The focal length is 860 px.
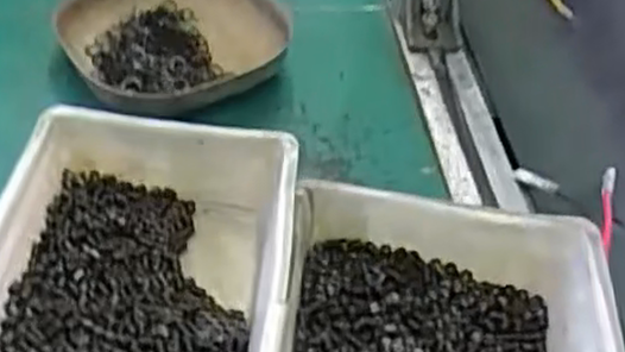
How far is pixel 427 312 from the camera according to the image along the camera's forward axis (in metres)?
0.43

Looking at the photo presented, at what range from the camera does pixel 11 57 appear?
56.5 centimetres

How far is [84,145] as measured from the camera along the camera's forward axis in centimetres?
45.2

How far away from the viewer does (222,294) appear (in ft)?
1.43

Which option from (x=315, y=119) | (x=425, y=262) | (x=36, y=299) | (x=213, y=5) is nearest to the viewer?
(x=36, y=299)

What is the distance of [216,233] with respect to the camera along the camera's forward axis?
18.23 inches

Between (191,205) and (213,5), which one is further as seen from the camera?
(213,5)

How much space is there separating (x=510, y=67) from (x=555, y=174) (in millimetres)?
92

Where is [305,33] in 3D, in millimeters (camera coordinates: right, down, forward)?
(-6, -98, 598)

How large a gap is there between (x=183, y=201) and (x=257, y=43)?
0.511 feet

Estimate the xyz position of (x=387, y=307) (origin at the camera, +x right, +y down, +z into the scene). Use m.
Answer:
(0.033, 0.061, 0.420)

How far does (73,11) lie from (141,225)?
20.0cm

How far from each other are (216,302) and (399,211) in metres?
0.10

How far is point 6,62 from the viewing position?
0.56 m

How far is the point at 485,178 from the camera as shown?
52.3 cm

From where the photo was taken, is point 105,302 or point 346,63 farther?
point 346,63

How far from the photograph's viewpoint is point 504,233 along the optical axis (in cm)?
42.9

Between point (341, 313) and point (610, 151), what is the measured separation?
0.21 metres

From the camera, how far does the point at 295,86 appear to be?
0.56 metres

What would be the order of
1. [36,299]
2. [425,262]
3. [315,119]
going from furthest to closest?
[315,119] > [425,262] > [36,299]

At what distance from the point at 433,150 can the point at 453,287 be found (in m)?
0.11

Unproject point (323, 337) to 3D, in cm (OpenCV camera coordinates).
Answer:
(0.4, 7.2, 39.6)

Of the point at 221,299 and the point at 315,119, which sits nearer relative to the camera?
the point at 221,299
